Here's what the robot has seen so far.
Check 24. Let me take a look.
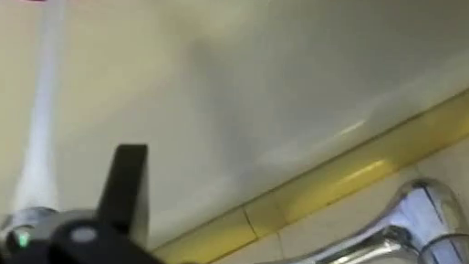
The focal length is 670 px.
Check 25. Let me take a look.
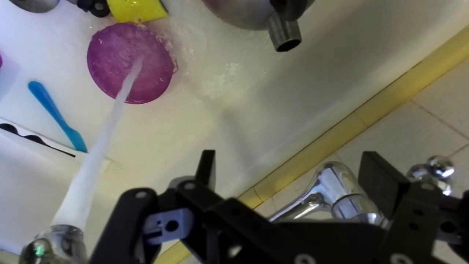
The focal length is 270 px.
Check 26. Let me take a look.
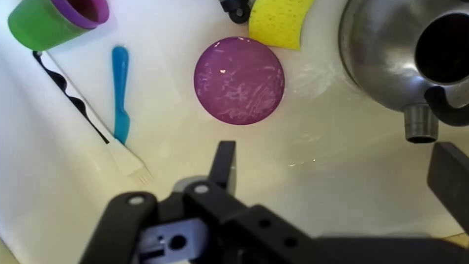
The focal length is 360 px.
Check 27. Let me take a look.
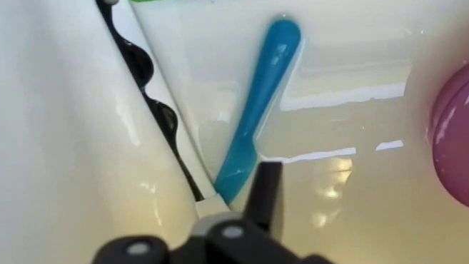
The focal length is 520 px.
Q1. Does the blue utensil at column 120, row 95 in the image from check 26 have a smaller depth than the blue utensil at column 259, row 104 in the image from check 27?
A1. nope

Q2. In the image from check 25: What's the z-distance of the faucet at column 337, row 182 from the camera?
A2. 21.2 centimetres

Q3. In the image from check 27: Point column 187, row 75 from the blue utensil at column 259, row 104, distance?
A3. 5.4 centimetres

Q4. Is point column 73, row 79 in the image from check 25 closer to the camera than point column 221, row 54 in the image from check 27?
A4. nope

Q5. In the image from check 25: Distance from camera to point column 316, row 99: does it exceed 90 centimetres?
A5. nope

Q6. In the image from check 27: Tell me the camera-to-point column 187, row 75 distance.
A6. 37.3 centimetres

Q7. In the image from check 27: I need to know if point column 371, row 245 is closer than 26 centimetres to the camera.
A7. nope

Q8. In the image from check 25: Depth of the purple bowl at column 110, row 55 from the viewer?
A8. 38.6 centimetres

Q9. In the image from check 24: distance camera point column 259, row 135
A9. 51.6 centimetres

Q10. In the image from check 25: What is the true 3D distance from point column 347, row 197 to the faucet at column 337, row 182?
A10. 1.5 centimetres

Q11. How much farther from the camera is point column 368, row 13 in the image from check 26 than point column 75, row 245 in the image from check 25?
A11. 25.9 centimetres

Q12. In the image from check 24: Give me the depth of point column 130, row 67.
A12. 59.7 centimetres

